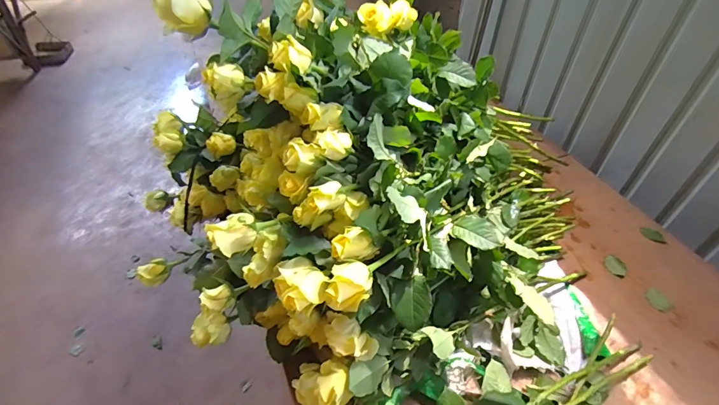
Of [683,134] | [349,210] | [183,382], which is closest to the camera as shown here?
[349,210]

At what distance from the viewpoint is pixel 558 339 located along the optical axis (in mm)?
636

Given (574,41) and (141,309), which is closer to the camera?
(574,41)

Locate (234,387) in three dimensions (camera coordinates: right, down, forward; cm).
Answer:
(-43.2, 63.9, 130.3)

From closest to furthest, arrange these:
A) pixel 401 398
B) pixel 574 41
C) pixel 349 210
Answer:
pixel 349 210, pixel 401 398, pixel 574 41

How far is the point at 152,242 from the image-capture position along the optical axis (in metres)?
1.769

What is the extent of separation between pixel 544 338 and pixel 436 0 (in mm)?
1935

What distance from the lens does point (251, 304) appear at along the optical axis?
57.3 centimetres

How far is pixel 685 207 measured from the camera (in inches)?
37.23

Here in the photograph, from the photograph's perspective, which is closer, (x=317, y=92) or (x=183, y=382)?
(x=317, y=92)

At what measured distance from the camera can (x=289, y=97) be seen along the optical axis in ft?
1.571

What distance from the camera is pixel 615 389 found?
60.3 cm

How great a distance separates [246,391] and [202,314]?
0.880m

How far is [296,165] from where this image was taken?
0.477 metres

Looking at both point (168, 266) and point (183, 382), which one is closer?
point (168, 266)

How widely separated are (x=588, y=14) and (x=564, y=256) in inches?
27.76

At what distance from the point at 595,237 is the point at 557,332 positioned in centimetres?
32.1

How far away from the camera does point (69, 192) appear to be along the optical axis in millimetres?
2083

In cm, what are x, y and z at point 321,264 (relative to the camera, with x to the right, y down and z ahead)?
(-4.7, 7.5, 45.6)

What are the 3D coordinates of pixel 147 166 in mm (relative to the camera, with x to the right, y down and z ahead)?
(-1154, -195, 2049)

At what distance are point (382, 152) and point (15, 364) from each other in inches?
64.48

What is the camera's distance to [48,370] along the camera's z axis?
132.0cm

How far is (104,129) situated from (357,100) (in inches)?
95.89
